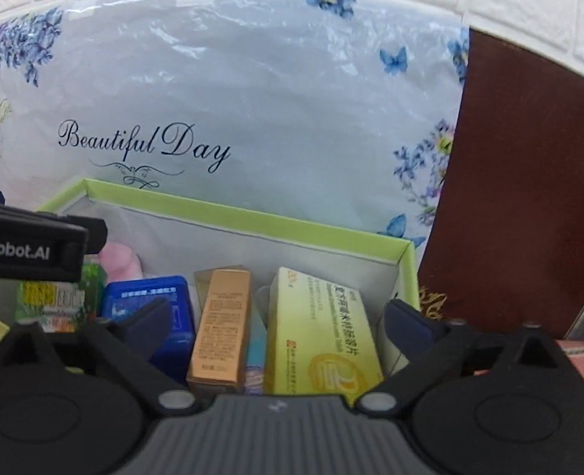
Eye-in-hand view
Order point 203,96 and point 293,448 by distance to the camera: which is closest? Reply in plain English. -> point 293,448
does point 148,285 sit closer to the lens than point 520,218 does
Yes or no? -> Yes
For this image, determine the depth of point 326,319. [centimeters] Reply in plain English. -> 21.4 cm.
How far from the camera would you say point 522,121 is (centimeters)? Reply in plain English. -> About 19.1 cm.
Point 151,69 is how far from the camera (centimeters)? Reply in plain English. -> Estimated at 21.2 cm.
